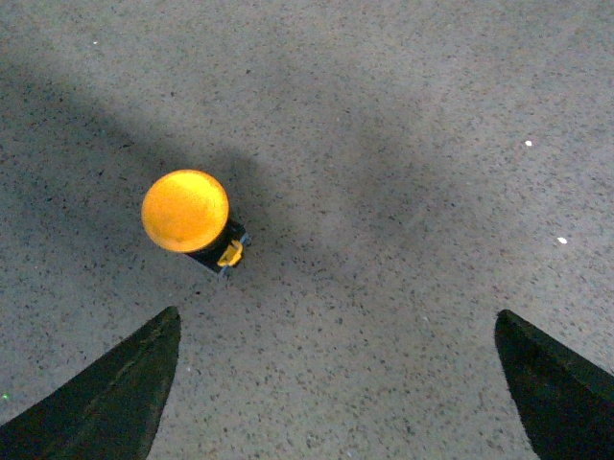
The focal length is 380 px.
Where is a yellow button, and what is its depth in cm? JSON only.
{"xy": [186, 208], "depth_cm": 16.9}
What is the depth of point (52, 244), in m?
0.239
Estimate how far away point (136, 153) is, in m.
0.259
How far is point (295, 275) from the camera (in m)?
0.234
